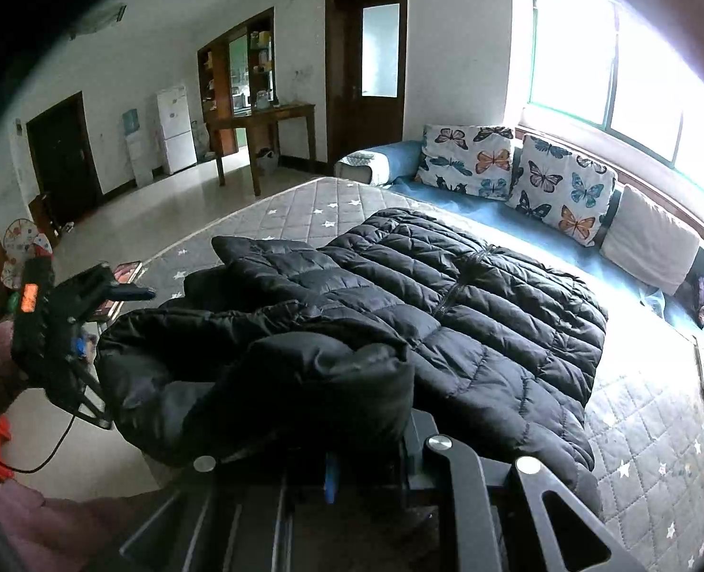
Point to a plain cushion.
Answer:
[649,241]

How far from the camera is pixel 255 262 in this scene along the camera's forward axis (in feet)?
1.005

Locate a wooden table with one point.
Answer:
[255, 156]

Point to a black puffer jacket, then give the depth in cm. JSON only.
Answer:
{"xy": [458, 309], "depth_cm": 33.7}

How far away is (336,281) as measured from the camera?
31.9cm

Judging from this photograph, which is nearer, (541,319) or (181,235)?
(541,319)

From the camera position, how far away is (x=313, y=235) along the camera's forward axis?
0.548m

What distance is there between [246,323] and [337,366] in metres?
0.128

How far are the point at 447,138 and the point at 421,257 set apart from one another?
171.0cm

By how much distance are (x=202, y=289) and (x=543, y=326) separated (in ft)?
1.337

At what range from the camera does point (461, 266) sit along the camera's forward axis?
0.407 m

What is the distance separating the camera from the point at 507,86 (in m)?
1.405

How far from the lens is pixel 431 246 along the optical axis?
0.437 m

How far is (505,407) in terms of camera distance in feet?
0.557

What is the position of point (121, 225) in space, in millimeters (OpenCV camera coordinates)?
(-2564, -731, 2462)

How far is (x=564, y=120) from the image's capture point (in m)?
1.682

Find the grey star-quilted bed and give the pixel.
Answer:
(658,431)

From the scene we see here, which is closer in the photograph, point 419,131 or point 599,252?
point 599,252

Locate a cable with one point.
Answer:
(52,455)

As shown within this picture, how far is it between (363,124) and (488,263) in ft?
8.700

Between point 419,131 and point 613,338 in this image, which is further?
point 419,131

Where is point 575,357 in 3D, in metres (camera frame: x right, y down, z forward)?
(0.265, 0.080, 0.266)
